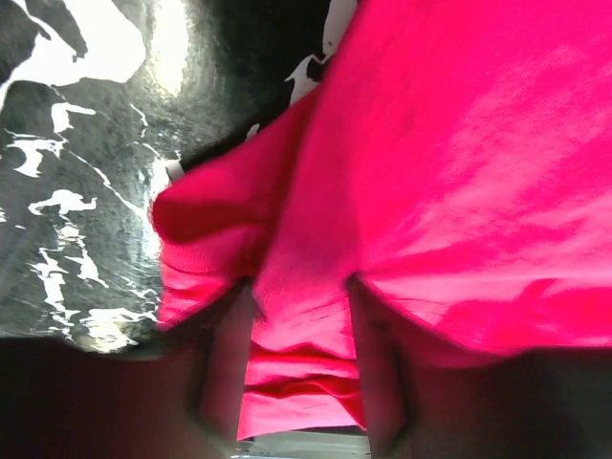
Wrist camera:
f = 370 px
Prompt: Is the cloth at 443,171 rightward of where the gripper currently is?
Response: yep

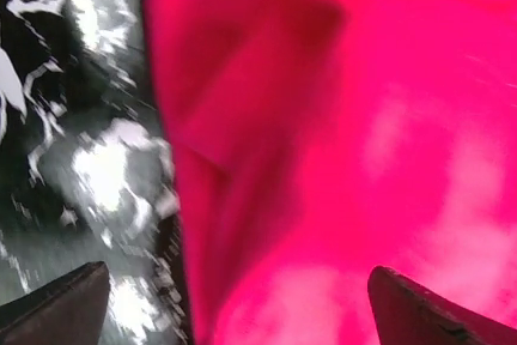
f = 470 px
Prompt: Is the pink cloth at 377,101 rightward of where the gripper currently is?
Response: yep

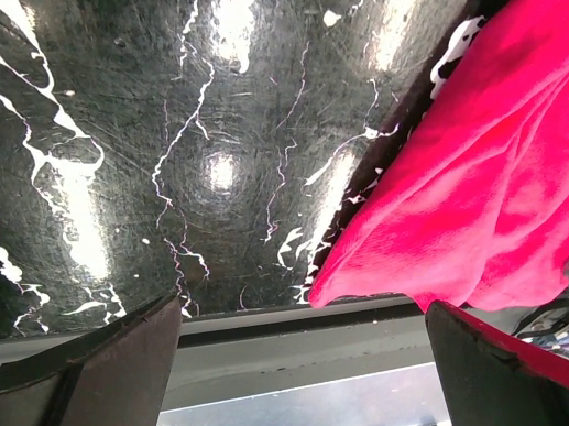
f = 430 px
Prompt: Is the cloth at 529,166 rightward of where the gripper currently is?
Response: yep

